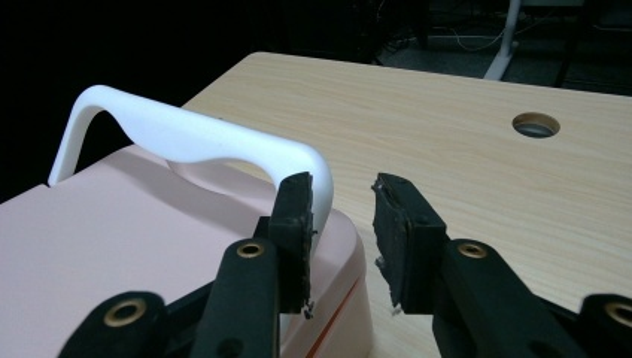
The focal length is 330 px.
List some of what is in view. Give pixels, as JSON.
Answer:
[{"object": "handle", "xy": [185, 134]}]

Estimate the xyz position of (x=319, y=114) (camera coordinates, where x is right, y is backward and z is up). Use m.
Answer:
(0.007, -0.496, 0.098)

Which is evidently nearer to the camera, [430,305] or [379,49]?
[430,305]

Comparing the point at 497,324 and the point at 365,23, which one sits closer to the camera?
the point at 497,324

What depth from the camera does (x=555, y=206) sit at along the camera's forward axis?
315 millimetres

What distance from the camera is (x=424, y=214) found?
7.9cm

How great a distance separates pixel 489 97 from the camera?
445 mm

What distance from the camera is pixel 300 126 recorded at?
48.6 centimetres

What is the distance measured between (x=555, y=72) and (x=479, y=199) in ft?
4.85

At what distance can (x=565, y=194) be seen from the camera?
0.32 m

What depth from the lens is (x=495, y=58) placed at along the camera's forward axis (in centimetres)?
153.2

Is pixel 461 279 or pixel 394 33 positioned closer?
pixel 461 279

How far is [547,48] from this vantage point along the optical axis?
5.070 ft

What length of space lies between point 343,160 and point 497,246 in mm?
197

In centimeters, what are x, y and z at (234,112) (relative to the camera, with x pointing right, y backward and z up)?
(-13.7, -55.0, 11.2)

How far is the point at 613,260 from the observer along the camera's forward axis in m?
0.27

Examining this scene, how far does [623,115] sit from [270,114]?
457 mm
